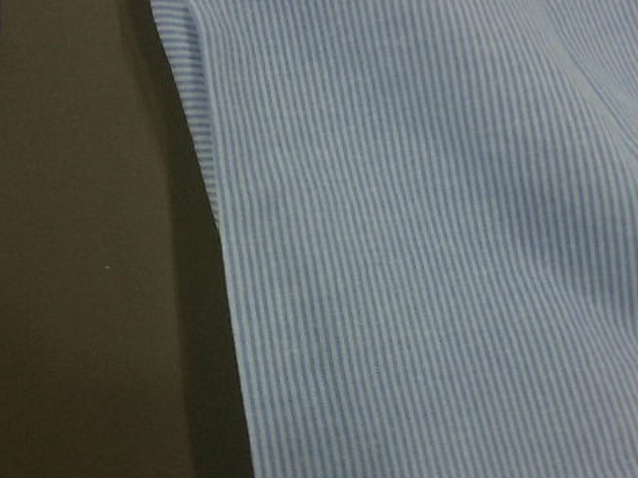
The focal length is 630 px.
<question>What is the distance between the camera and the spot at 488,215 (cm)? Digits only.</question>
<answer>19.3</answer>
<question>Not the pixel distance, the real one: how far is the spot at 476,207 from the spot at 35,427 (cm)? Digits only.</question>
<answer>14.4</answer>
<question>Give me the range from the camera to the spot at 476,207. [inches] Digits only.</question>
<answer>7.6</answer>
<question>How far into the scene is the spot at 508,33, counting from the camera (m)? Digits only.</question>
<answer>0.195</answer>
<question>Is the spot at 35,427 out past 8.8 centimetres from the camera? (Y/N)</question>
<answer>Y</answer>
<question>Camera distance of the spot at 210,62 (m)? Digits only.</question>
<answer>0.193</answer>
